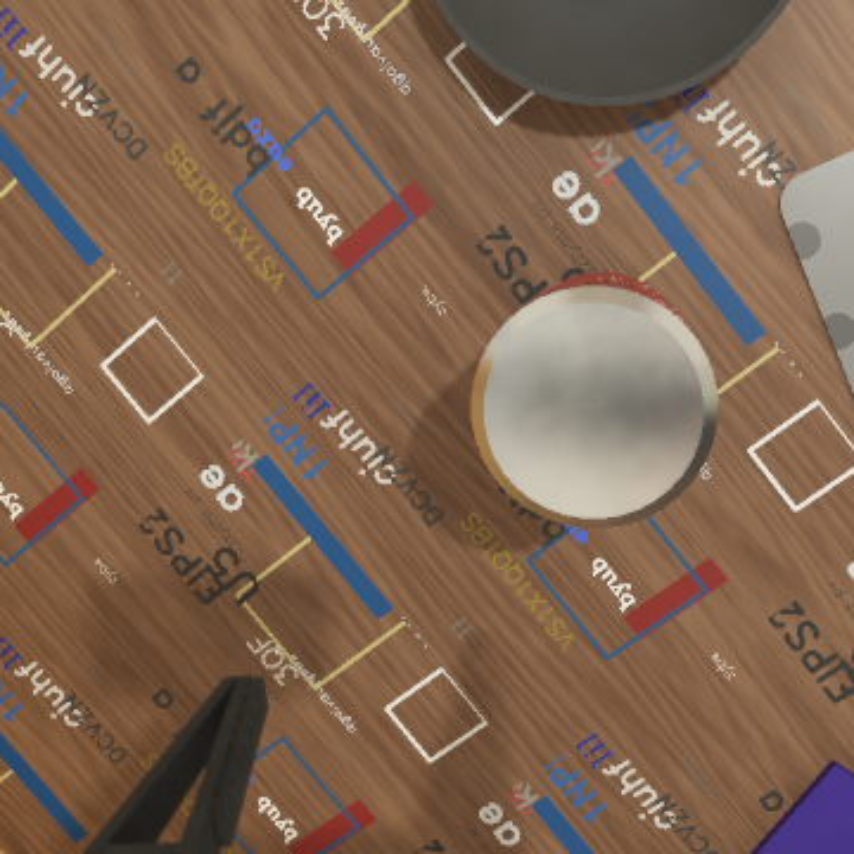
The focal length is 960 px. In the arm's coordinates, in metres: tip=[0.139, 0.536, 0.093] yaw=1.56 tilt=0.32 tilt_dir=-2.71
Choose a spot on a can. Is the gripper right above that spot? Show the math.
Can: at (594, 404)
Going straight down, the gripper lands at: (601, 443)
Offset right in the image ≈ -0.002 m
Offset up in the image ≈ 0.011 m
Image right, in the arm's axes = (cos(yaw), sin(yaw)) = (cos(1.56), sin(1.56)) = (0.011, 1.000)
Image up, in the arm's axes = (-sin(yaw), cos(yaw)) = (-1.000, 0.011)
Move = offset right × image right + offset up × image up = -0.002 × (0.011, 1.000) + 0.011 × (-1.000, 0.011) = (-0.011, -0.002) m
Target = tip + move = (0.139, 0.536) + (-0.011, -0.002) = (0.128, 0.534) m
Distance to move = √((-0.011)² + (-0.002)²) = 0.011 m
Lined up (within 0.02 m)? 0.011 < 0.02, so yes
